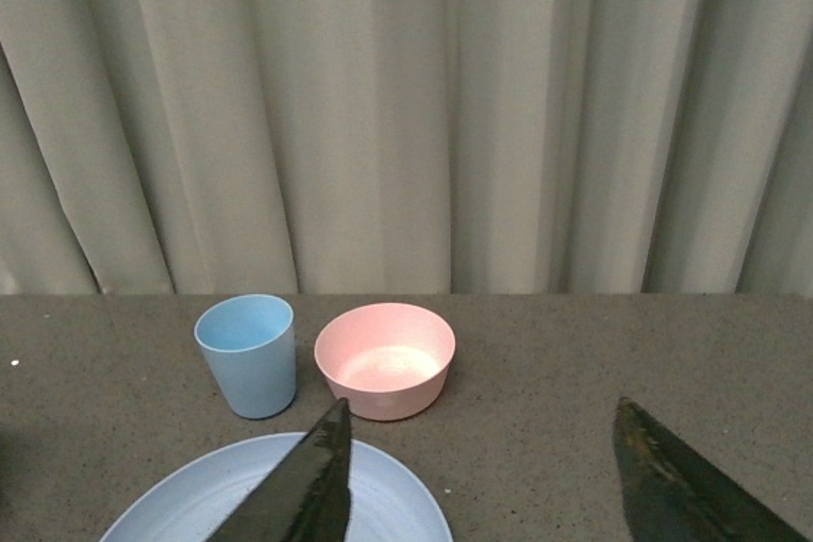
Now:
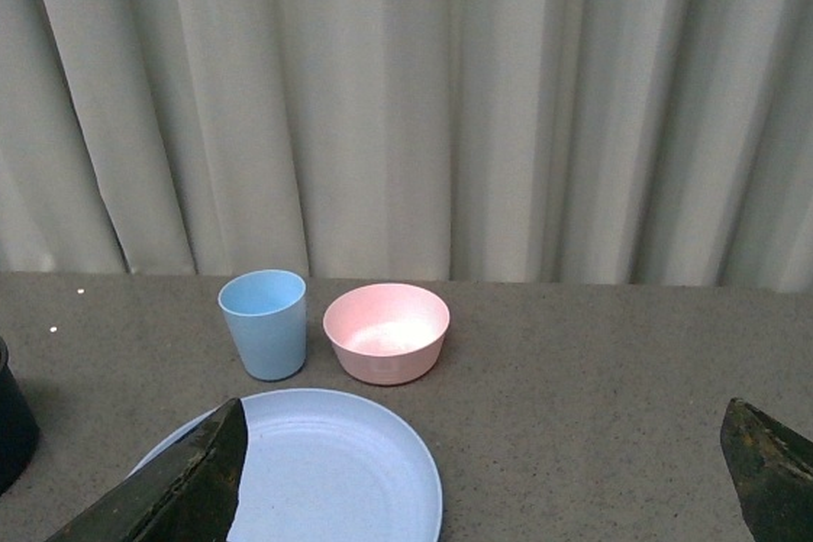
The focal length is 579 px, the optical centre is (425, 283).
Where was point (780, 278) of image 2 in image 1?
[809, 282]
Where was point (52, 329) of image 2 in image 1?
[14, 362]
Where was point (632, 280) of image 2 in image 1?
[648, 287]
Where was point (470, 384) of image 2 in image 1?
[480, 417]
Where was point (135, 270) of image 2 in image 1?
[107, 290]
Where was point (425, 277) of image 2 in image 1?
[424, 290]
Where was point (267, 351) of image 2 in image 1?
[252, 387]
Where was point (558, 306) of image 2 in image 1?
[571, 320]
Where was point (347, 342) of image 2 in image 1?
[341, 374]
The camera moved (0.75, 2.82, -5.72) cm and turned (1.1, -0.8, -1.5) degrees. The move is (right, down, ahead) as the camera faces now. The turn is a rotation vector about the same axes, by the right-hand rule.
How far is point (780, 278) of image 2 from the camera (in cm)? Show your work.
Match in image 1: (809, 282)
Lens distortion: small
With the camera's turn undone = (809, 282) rotated by (-1.1, 0.8, 1.5) degrees = (821, 303)
Disparity in x = 821 - 780 = 41 px
Pixels from centre = 821 - 425 = 396 px
Depth = (focal length * move right - pixels from centre * move ahead) / disparity = (579 * 0.75 - 396 * (-5.72)) / 41 = (434.25 - (-2265.12)) / 41 = 2699.37 / 41 = 65.8 cm
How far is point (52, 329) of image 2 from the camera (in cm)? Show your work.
Match in image 1: (14, 362)
Lens distortion: small
With the camera's turn undone = (14, 362) rotated by (-1.1, 0.8, 1.5) degrees = (23, 362)
Disparity in y = 362 - 329 = 33 px
Pixels from centre = 362 - 283 = 79 px
Depth = (focal length * move down - pixels from centre * move ahead) / disparity = (579 * 2.82 - 79 * (-5.72)) / 33 = (1632.78 - (-451.88)) / 33 = 2084.66 / 33 = 63.2 cm
